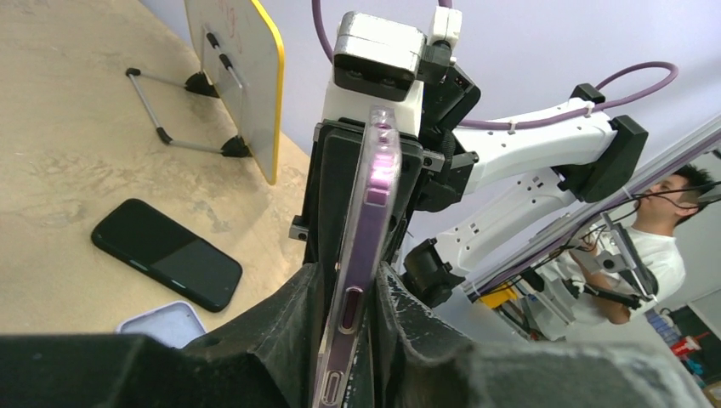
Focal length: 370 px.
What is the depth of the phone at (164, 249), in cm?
37.5
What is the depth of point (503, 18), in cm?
65.5
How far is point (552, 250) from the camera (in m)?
0.846
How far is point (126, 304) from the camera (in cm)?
33.6
